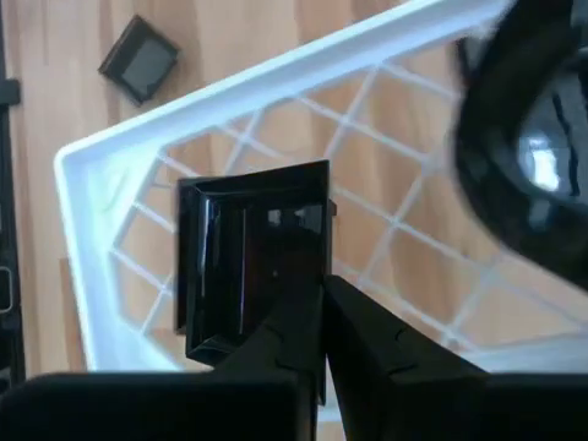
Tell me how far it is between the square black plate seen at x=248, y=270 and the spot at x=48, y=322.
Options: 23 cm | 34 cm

34 cm

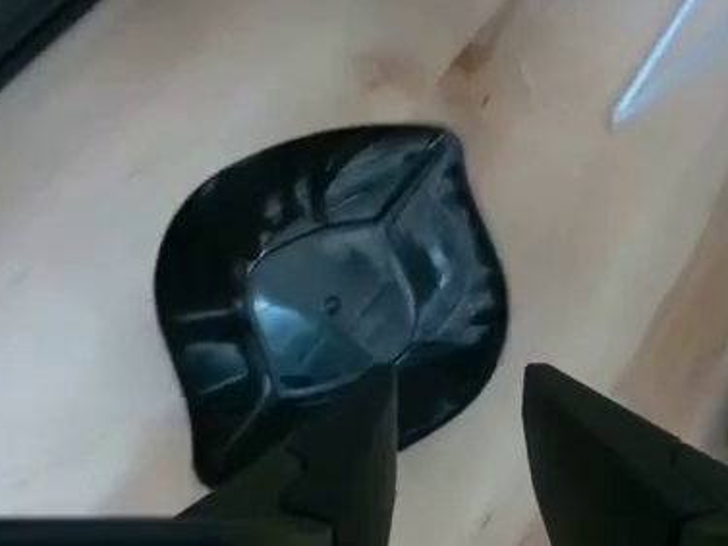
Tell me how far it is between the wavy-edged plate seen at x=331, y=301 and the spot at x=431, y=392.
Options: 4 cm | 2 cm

4 cm

